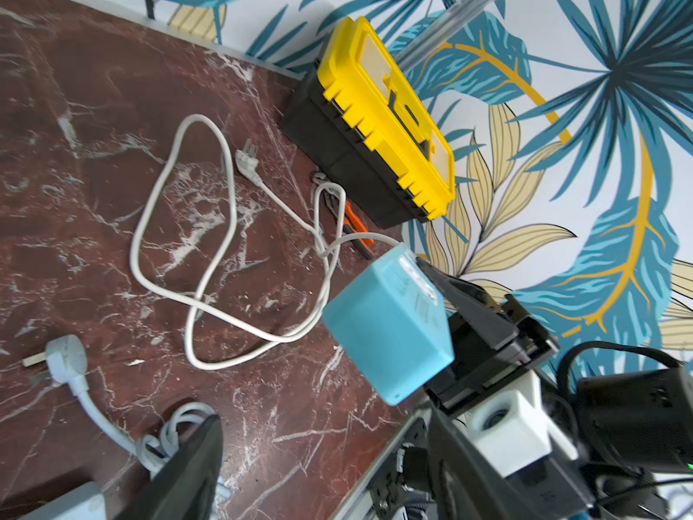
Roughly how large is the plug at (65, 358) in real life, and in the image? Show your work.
Actual size: about 5.0 cm
Edges: (59, 338), (77, 395)
Size in pixels = sqrt((77 - 59)^2 + (395 - 338)^2) = 60 px
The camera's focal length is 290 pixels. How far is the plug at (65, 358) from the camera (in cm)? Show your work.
Depth = focal length * actual size / size in pixels = 290 * 5.0 / 60 = 24.2 cm
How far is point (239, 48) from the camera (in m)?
0.541
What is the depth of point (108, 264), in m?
0.311
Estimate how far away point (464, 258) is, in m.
0.721
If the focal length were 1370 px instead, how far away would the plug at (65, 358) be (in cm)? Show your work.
Depth = focal length * actual size / size in pixels = 1370 * 5.0 / 60 = 114.2 cm
